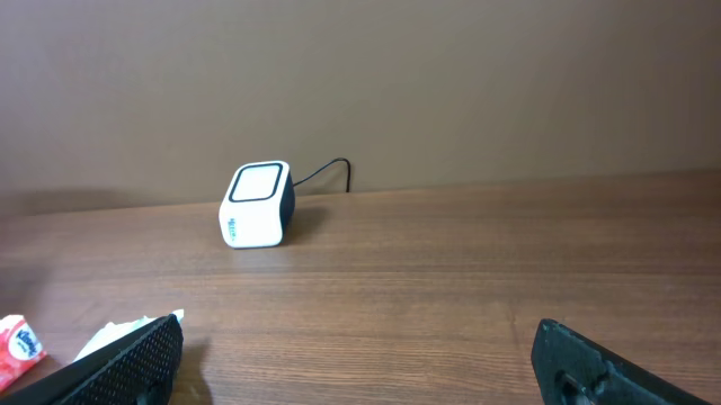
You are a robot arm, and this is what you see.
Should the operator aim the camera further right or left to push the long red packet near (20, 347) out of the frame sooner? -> right
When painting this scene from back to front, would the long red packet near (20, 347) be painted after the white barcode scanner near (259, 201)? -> yes
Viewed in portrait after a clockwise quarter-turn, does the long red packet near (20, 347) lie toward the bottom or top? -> top
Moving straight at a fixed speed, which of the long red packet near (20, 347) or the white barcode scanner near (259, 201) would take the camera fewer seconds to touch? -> the long red packet
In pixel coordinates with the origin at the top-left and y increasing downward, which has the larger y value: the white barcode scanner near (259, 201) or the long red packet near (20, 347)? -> the long red packet
